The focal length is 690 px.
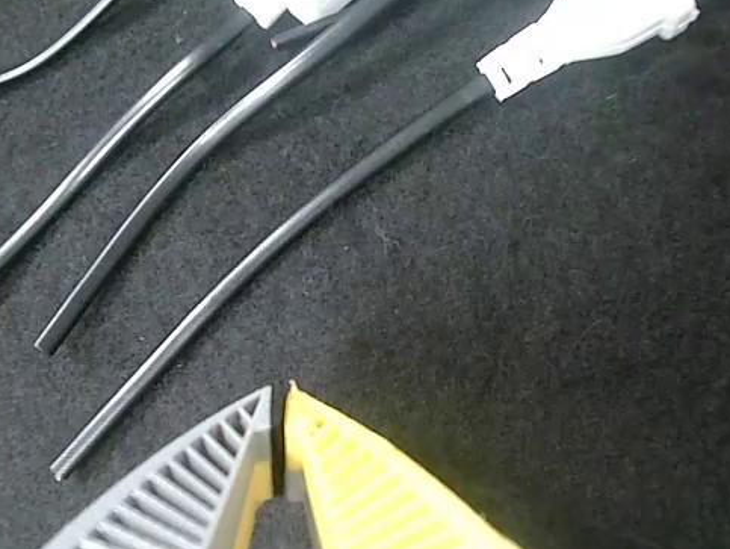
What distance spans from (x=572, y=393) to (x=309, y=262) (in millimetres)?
61

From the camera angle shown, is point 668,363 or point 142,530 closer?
point 142,530

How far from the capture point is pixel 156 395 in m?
0.15

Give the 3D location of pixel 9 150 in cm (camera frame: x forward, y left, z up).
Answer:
(17.6, 9.3, 3.3)

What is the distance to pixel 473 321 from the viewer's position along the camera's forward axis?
145 mm

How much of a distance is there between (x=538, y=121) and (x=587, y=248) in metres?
0.03

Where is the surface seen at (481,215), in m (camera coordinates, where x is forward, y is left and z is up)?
(0.149, -0.025, 0.012)

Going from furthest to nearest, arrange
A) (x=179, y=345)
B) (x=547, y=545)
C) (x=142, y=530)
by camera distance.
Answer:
(x=179, y=345), (x=547, y=545), (x=142, y=530)

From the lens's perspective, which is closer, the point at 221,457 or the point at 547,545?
the point at 221,457

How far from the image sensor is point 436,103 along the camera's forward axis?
0.514 ft

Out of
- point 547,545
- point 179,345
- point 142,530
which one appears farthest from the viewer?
point 179,345

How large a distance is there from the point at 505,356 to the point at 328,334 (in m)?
0.04

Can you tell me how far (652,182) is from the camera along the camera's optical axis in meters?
0.14

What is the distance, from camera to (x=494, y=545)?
0.09 meters

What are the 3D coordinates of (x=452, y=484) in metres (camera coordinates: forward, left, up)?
(0.139, -0.018, -0.042)

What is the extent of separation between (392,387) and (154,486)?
0.199 feet

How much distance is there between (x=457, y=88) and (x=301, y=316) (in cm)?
6.1

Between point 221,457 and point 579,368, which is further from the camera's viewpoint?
point 579,368

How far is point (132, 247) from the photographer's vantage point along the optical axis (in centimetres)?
16.3

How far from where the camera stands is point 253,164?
16.2 centimetres

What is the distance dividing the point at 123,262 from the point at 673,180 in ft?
0.40

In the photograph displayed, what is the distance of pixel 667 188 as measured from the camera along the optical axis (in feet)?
0.47

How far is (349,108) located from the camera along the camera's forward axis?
16.0 centimetres
